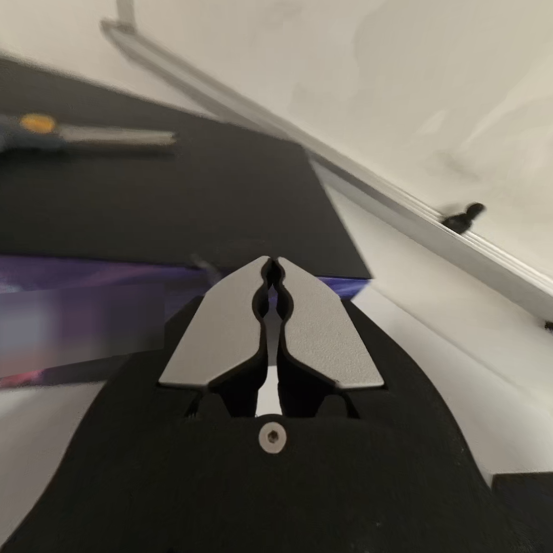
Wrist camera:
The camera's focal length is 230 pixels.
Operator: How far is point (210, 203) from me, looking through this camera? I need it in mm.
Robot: 198
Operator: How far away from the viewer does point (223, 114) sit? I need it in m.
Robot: 0.519
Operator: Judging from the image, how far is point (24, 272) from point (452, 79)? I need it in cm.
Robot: 51.6
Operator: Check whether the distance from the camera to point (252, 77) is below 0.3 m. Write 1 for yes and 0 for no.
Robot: 0
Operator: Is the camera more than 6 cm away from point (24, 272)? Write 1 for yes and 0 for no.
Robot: 1
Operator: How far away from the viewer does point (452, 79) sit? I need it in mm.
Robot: 327
